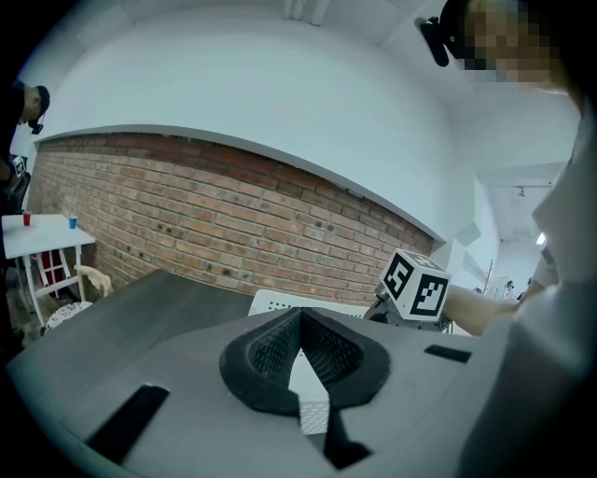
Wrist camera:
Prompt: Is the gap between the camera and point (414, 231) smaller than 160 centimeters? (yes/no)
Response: Yes.

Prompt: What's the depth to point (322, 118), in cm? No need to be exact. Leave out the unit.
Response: 54

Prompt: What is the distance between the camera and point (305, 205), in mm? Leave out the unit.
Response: 699

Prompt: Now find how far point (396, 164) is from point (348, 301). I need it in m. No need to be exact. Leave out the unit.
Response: 0.88

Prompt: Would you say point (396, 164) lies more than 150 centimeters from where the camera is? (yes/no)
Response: No.

